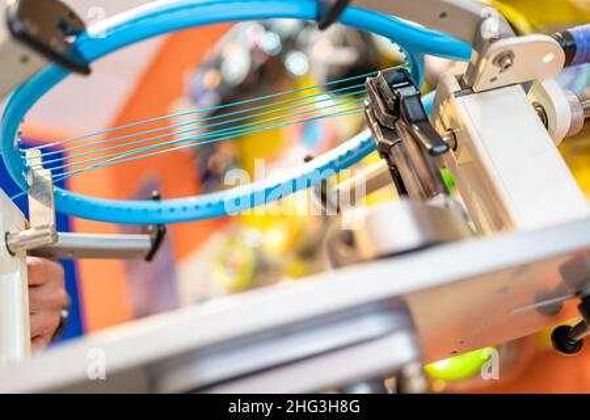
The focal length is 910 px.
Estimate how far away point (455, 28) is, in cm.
58.9
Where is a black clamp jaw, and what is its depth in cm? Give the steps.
Position in the image: (405, 134)
Edges: (380, 71), (429, 198)
Size in the image = √((429 - 380)² + (198 - 71)²) = 136 px
Real size ≈ 9.0 cm
Distance from the camera = focal length × real size / size in the image = 910 × 9.0 / 136 = 60.2 cm
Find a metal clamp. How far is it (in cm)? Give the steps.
Position in the image: (72, 243)
Edges: (29, 213), (152, 257)
Size in the image = √((152 - 29)² + (257 - 213)²) = 131 px
Real size ≈ 9.9 cm
Distance from the camera = focal length × real size / size in the image = 910 × 9.9 / 131 = 68.8 cm
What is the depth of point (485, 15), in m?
0.585
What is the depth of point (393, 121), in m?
0.612
